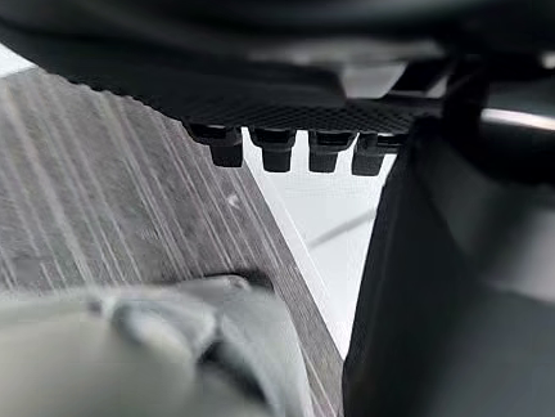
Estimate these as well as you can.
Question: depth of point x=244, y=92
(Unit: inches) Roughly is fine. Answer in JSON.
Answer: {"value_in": 3}

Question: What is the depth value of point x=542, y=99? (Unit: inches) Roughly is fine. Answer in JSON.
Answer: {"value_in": 2}

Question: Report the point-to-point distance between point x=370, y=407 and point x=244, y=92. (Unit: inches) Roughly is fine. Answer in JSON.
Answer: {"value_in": 2}

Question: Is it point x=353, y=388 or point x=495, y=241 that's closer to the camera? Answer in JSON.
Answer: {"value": "point x=495, y=241"}

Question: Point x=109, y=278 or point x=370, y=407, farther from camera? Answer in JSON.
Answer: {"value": "point x=109, y=278"}

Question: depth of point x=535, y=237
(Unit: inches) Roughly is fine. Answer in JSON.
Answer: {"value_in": 2}

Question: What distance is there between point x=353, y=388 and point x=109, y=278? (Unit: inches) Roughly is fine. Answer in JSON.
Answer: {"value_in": 23}

